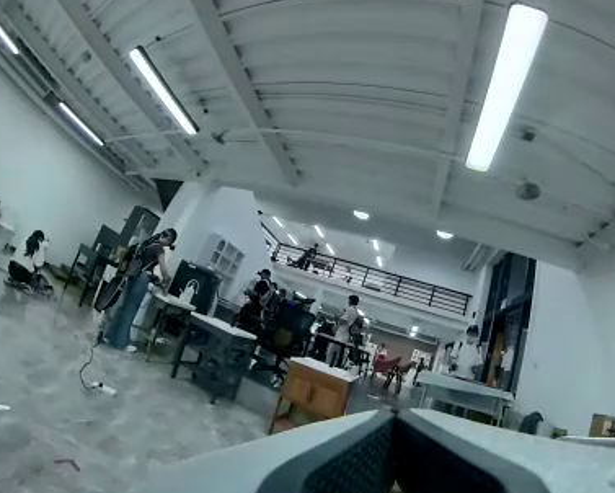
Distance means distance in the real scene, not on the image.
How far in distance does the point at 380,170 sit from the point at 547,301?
2961mm

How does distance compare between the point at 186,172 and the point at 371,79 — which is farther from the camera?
the point at 186,172

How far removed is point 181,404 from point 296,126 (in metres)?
2.919

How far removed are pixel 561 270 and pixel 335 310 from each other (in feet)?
14.518

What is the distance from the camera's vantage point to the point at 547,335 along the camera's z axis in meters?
2.029

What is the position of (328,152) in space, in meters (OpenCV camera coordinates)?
(0.202, -1.063, 2.789)

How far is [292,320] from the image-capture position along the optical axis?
3346mm

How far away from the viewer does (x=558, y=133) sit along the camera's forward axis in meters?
1.127

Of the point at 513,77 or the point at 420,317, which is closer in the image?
the point at 513,77

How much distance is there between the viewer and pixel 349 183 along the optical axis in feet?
10.241

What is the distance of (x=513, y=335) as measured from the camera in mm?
3451

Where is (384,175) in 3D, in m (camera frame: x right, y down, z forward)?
(0.825, -0.826, 2.682)

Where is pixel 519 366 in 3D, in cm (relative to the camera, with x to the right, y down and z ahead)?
(355.7, 205.3, 282.1)

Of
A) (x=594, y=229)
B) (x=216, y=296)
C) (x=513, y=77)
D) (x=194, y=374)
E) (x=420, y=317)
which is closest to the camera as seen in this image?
(x=513, y=77)

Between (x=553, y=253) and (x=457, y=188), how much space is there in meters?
1.453

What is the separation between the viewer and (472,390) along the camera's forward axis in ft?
6.873

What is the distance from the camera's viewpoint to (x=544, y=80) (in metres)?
0.960

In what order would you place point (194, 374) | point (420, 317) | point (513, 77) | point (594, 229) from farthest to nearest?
point (420, 317) > point (194, 374) > point (594, 229) > point (513, 77)

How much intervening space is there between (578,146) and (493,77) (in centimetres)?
101.2

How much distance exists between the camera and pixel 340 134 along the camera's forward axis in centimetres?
244.6

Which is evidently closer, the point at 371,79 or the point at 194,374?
the point at 371,79

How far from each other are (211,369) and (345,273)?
3.498m

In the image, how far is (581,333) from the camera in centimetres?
138.3
